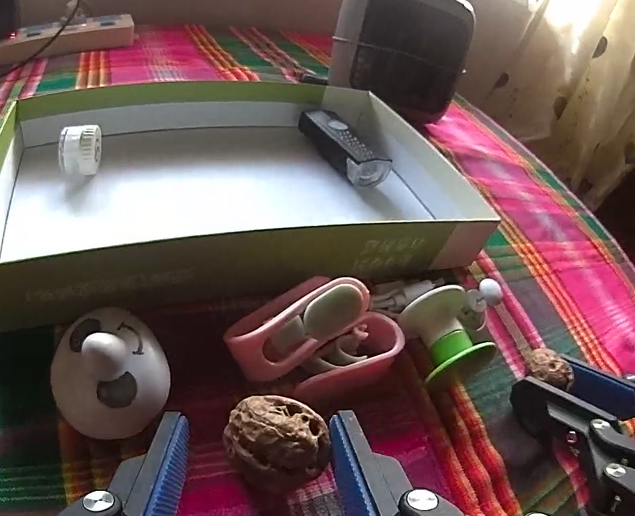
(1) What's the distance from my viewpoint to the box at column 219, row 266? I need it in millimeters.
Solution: 138 mm
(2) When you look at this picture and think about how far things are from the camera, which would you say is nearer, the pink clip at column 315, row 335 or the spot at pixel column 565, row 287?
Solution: the pink clip at column 315, row 335
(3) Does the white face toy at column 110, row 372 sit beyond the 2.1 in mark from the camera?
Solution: yes
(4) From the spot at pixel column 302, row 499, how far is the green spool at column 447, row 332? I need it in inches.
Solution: 3.2 in
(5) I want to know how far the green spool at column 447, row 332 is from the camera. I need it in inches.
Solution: 5.9 in
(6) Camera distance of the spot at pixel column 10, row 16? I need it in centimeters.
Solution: 28.5 cm
